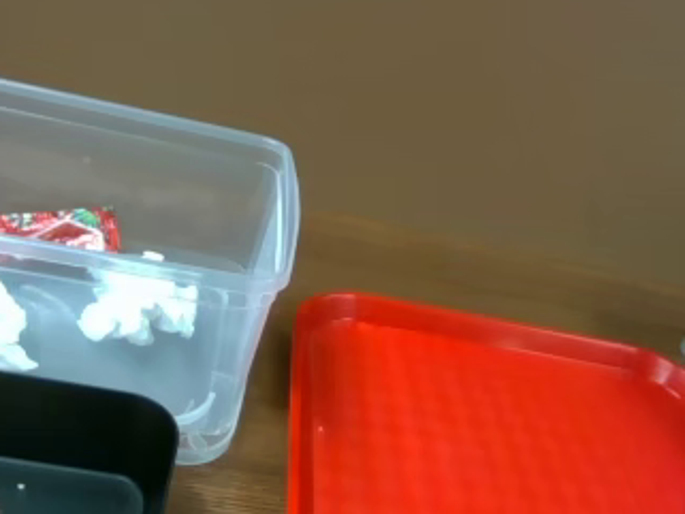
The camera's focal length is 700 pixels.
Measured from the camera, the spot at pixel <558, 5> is 22.1 inches away.
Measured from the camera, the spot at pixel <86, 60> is 22.2 inches away.
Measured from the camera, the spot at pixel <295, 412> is 13.7 inches away.
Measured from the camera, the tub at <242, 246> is 18.5 inches away.
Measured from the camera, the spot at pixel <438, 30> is 22.3 inches away.
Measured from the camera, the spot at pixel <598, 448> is 16.2 inches away.
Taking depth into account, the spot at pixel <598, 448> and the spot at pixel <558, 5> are 13.9 inches apart.
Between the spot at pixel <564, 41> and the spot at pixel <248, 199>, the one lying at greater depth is the spot at pixel <564, 41>.
